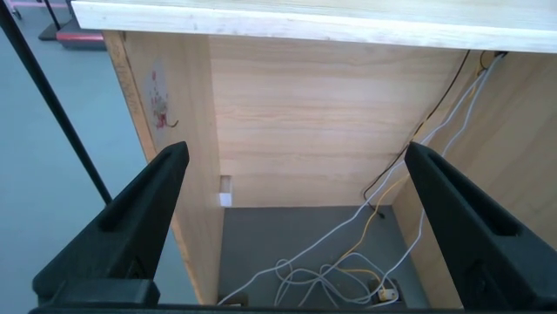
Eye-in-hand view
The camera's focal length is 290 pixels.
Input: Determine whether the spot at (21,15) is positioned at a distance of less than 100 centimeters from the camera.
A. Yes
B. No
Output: B
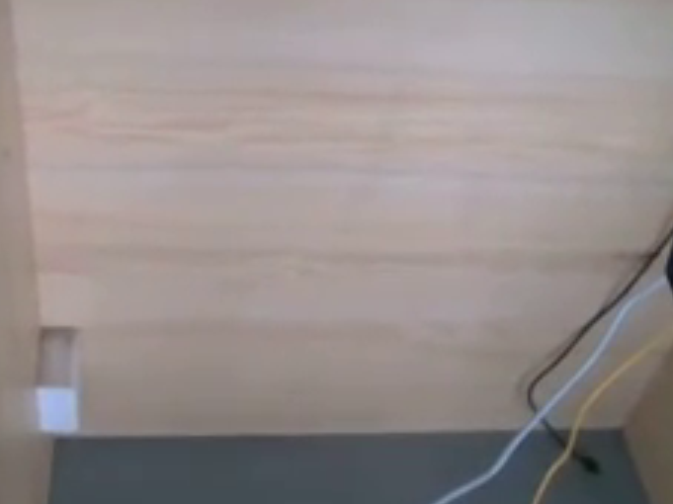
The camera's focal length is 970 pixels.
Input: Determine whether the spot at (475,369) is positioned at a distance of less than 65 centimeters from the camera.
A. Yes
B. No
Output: B
